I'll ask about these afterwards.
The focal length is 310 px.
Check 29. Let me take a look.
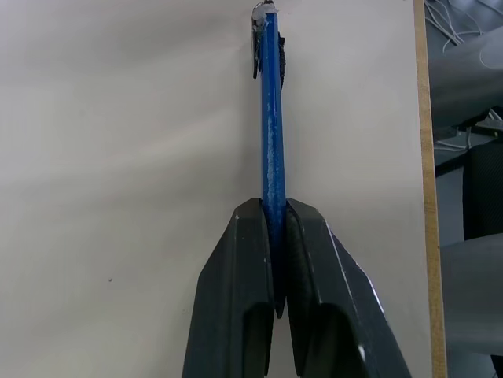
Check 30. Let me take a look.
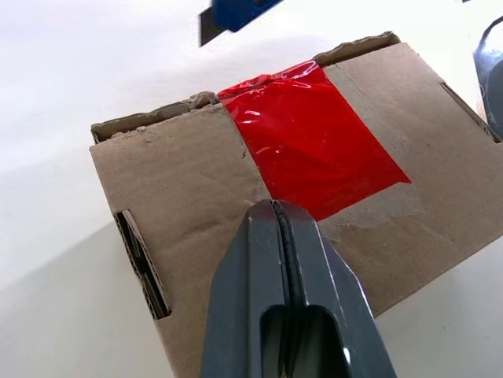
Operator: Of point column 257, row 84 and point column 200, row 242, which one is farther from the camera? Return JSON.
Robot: {"estimate": "point column 257, row 84"}
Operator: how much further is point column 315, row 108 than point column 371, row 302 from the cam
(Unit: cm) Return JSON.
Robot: {"estimate_cm": 3.7}
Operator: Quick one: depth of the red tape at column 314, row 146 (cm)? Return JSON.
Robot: {"estimate_cm": 12.0}
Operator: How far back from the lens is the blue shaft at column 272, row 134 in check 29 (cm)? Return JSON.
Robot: {"estimate_cm": 10.1}
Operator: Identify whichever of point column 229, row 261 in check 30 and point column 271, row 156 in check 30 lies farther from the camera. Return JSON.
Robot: {"estimate": "point column 271, row 156 in check 30"}
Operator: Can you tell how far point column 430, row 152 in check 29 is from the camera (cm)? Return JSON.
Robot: {"estimate_cm": 11.4}
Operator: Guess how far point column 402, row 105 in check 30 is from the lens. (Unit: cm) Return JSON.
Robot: {"estimate_cm": 13.3}
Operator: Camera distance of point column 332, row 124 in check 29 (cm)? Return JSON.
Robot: {"estimate_cm": 11.5}
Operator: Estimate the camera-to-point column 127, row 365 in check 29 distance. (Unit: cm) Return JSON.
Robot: {"estimate_cm": 8.4}
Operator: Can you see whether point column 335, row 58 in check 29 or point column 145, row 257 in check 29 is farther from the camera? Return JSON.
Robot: {"estimate": "point column 335, row 58 in check 29"}
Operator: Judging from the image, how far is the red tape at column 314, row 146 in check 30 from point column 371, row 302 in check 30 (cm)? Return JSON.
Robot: {"estimate_cm": 5.9}
